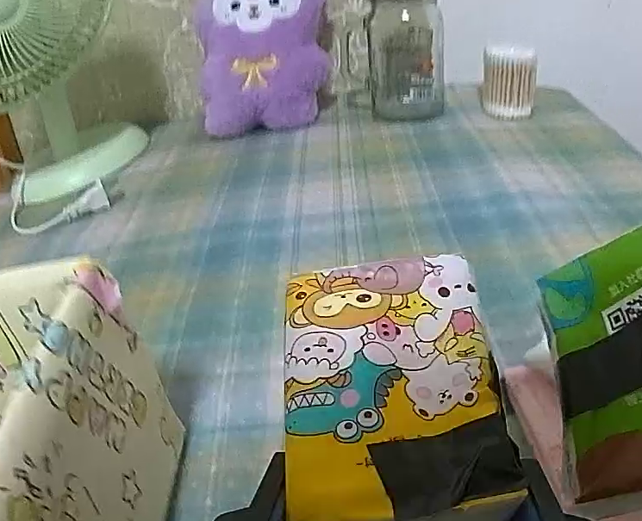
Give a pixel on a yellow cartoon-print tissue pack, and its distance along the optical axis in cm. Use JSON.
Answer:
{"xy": [396, 397], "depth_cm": 11.1}

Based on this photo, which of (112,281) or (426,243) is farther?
(426,243)

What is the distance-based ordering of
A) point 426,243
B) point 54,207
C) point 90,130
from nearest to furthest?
point 426,243 < point 54,207 < point 90,130

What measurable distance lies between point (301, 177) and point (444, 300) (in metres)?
0.314

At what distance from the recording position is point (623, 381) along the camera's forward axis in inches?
4.50

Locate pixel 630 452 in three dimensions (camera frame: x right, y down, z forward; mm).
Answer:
(74, 46, 107)

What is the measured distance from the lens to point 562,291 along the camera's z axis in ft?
0.457

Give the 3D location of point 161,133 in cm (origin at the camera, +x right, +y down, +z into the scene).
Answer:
(-19.2, -15.4, 60.3)

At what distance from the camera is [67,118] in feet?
1.727

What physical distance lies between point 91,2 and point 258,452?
16.53 inches

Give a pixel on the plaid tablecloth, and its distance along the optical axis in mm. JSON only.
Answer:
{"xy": [448, 177], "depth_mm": 402}

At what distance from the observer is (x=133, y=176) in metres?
0.498

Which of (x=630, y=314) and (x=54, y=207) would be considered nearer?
(x=630, y=314)

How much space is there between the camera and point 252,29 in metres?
0.492

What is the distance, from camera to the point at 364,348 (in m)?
0.122

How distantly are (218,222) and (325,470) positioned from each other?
0.309 m

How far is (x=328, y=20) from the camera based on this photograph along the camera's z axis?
1.872 feet

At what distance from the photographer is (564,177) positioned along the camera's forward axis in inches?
15.20

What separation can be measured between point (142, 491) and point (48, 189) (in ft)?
1.408

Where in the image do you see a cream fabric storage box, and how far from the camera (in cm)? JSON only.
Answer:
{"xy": [52, 410], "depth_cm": 12.8}
